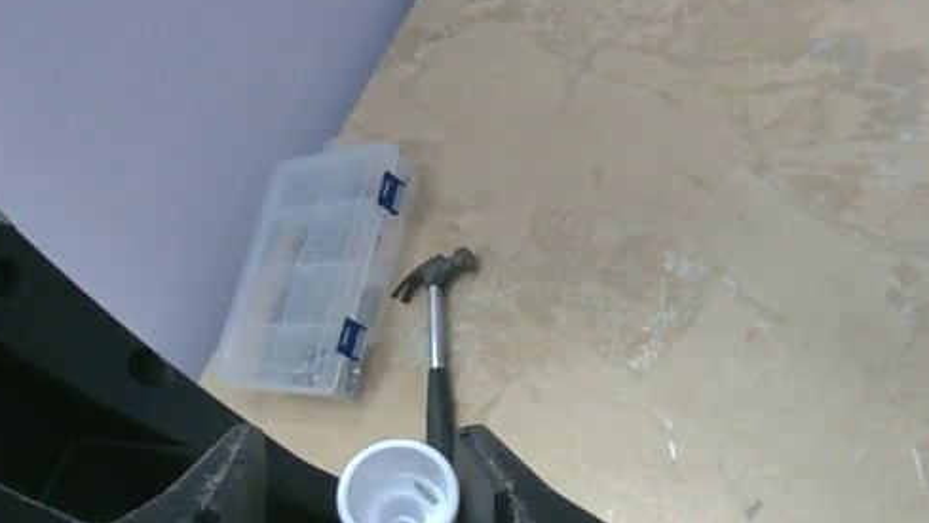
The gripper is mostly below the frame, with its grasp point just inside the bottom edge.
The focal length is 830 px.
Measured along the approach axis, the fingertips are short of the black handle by 0.279 m.
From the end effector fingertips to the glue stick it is 0.016 m.
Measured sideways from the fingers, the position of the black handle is 0.050 m to the right.
